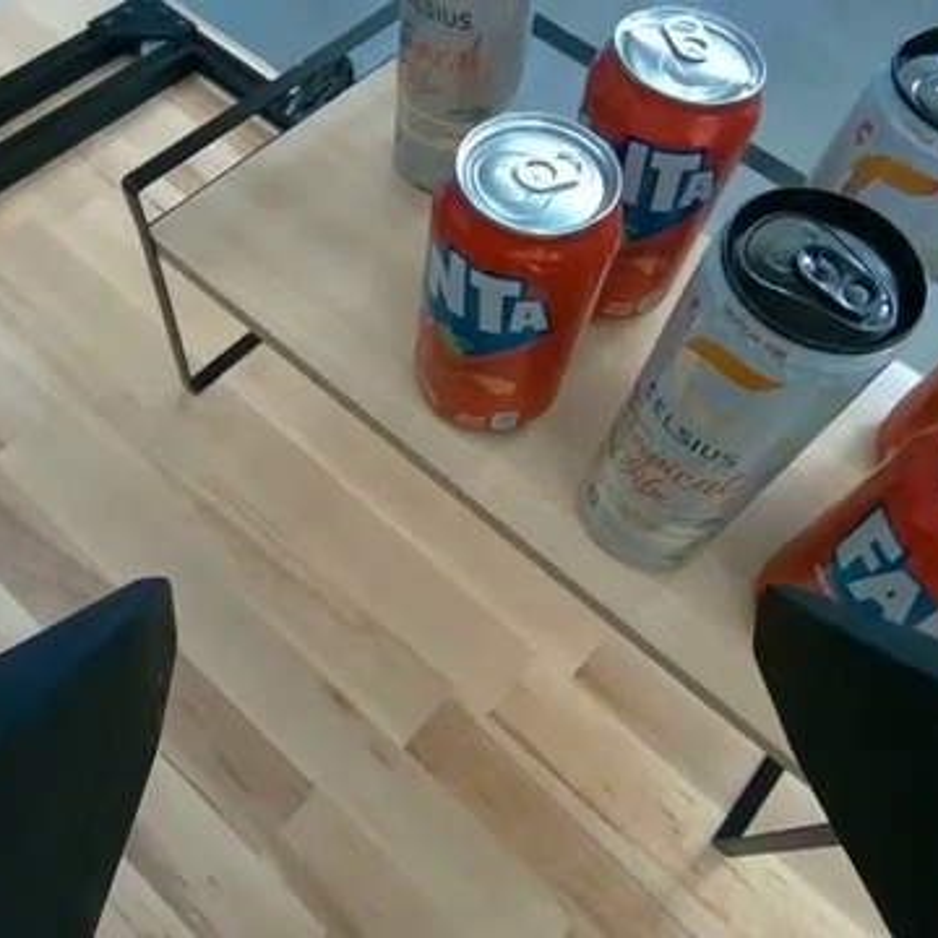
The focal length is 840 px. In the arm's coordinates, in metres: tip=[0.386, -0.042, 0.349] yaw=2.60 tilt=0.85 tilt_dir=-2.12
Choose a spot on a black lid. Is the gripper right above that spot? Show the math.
Black lid: pixel (819, 277)
Where the gripper would land: (420, 836)
Gap right in the picture: about 0.096 m
Gap up in the picture: about 0.112 m
Picture right, in the arm's axes = (cos(yaw), sin(yaw)) = (cos(2.60), sin(2.60)) = (-0.857, 0.516)
Picture up, in the arm's axes = (-sin(yaw), cos(yaw)) = (-0.516, -0.857)
Move = gap right * picture right + gap up * picture up = 0.096 * (-0.857, 0.516) + 0.112 * (-0.516, -0.857) = (-0.140, -0.046) m
Goal = tip + move = (0.386, -0.042) + (-0.140, -0.046) = (0.246, -0.088) m
Length of the move = sqrt((-0.140)^2 + (-0.046)^2) = 0.147 m
Lined up (within 0.02 m)? 0.147 >= 0.02, so no
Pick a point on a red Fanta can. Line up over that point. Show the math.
Red Fanta can: pixel (517, 274)
Where the gripper would land: (420, 836)
Gap right in the picture: about 0.026 m
Gap up in the picture: about 0.150 m
Picture right, in the arm's axes = (cos(yaw), sin(yaw)) = (cos(2.60), sin(2.60)) = (-0.857, 0.516)
Picture up, in the arm's axes = (-sin(yaw), cos(yaw)) = (-0.516, -0.857)
Move = gap right * picture right + gap up * picture up = 0.026 * (-0.857, 0.516) + 0.150 * (-0.516, -0.857) = (-0.100, -0.115) m
Goal = tip + move = (0.386, -0.042) + (-0.100, -0.115) = (0.286, -0.157) m
Length of the move = sqrt((-0.100)^2 + (-0.115)^2) = 0.152 m
Lined up to begin with (within 0.02 m)? 0.152 >= 0.02, so no
